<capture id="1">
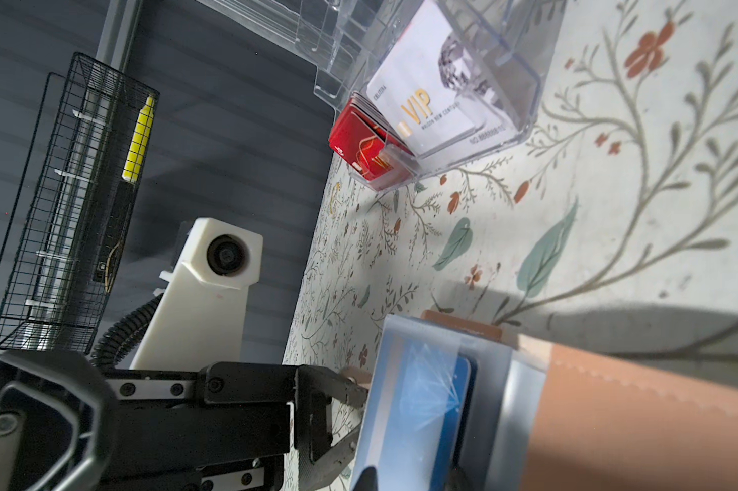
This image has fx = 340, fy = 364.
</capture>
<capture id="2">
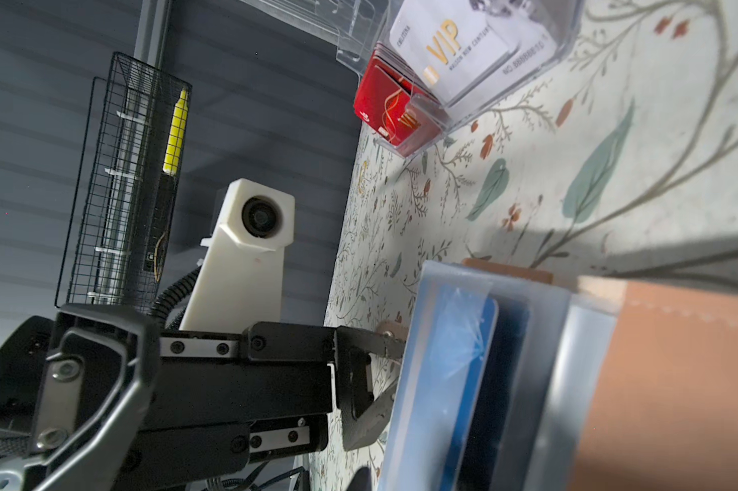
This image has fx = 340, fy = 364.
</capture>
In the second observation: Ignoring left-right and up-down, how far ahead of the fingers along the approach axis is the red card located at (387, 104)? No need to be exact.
About 0.20 m
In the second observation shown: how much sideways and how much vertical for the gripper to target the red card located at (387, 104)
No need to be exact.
0.01 m left, then 0.09 m up
